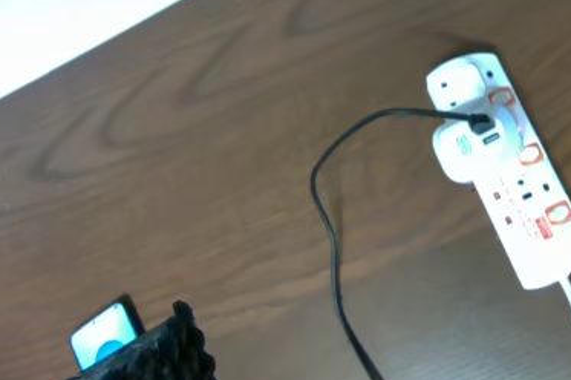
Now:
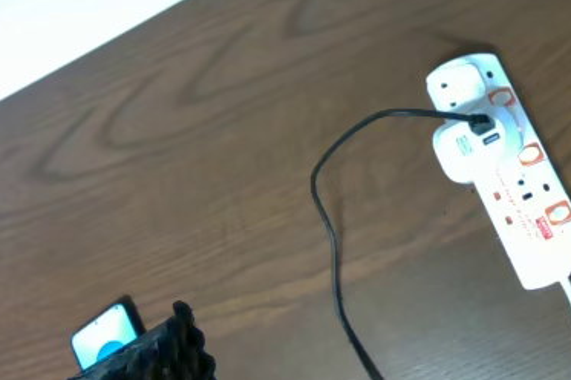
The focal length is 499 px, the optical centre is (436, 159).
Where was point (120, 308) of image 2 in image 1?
[119, 308]
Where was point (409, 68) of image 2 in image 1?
[410, 67]
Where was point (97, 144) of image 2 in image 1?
[96, 143]
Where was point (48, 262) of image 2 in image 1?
[47, 261]
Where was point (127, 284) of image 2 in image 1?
[126, 283]
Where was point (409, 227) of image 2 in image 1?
[409, 226]
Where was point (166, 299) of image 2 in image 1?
[165, 298]
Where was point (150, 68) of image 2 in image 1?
[150, 66]
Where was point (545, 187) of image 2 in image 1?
[545, 187]
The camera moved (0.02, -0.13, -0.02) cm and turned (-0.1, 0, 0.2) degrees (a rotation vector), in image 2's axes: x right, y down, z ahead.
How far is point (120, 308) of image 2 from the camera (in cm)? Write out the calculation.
In image 1: (119, 308)
Lens distortion: small
Corrected for the turn = (119, 308) rotated by (0.1, 0, -0.2) degrees = (120, 308)
Parallax in x = 120 - 120 = 0 px, too small to triangulate
Depth ~ 49.2 cm
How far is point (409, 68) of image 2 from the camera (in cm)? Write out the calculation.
In image 1: (410, 67)
Lens distortion: small
Corrected for the turn = (410, 67) rotated by (0.1, 0, -0.2) degrees = (410, 66)
Parallax in y = 66 - 68 = -2 px, too small to triangulate
Depth ~ 47.5 cm
